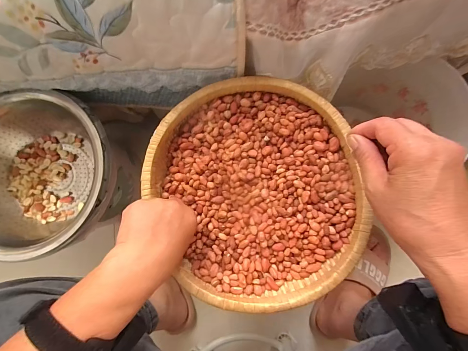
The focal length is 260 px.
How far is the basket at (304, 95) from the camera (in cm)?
34.7
